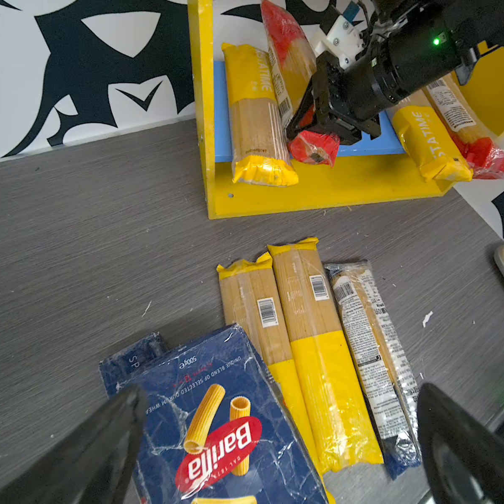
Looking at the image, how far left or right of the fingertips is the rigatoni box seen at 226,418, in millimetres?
Roughly 50mm to the left.
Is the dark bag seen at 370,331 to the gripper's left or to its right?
Going by the photo, right.
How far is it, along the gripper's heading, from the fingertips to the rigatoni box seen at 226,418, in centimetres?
12.0cm along the approach axis.
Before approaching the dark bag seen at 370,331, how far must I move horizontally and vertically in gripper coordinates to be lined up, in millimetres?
Go 144mm to the right and 213mm down.
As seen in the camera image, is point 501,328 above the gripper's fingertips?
Yes.
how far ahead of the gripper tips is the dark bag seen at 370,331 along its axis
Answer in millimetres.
256mm more.
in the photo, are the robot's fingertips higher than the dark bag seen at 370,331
No.
